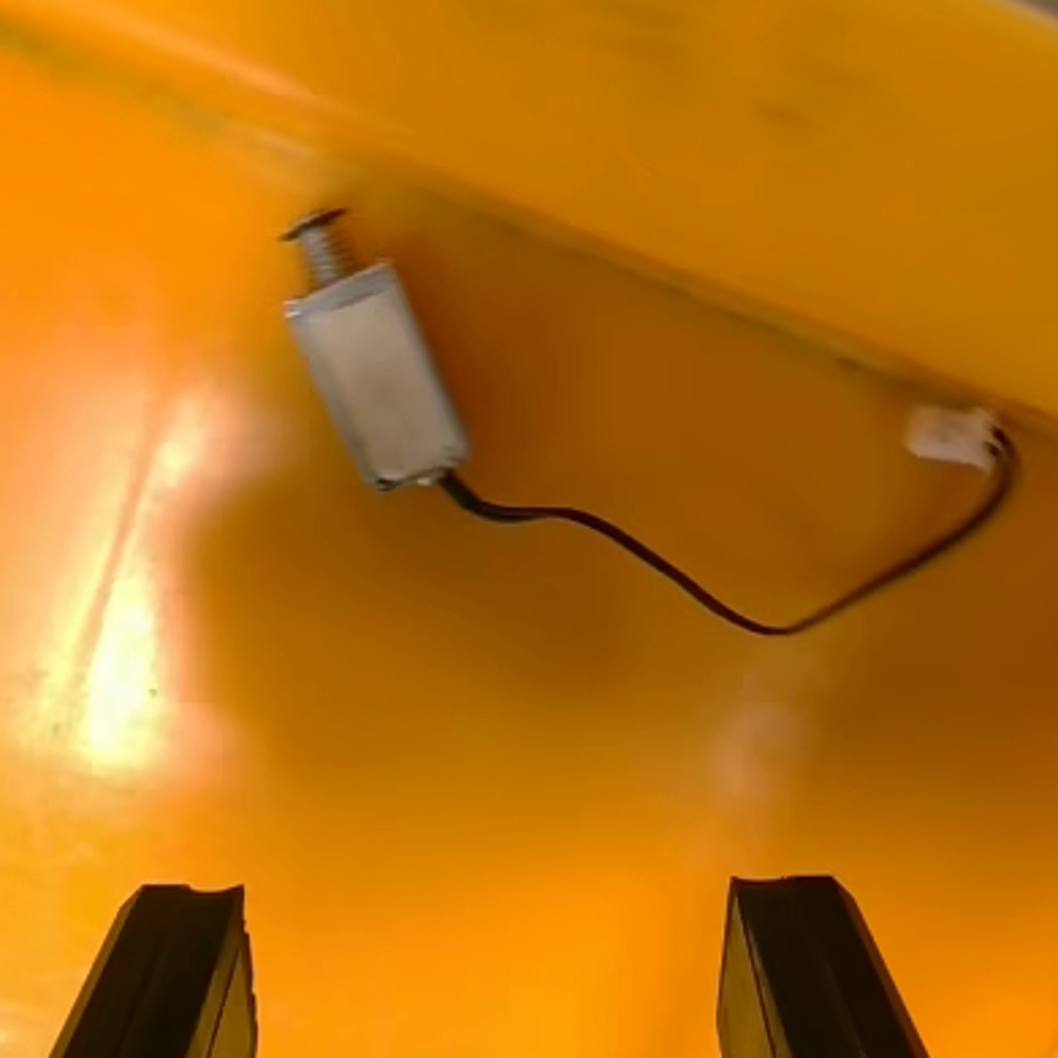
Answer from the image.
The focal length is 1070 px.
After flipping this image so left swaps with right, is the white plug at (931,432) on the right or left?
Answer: left
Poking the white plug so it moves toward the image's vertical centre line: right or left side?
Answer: right
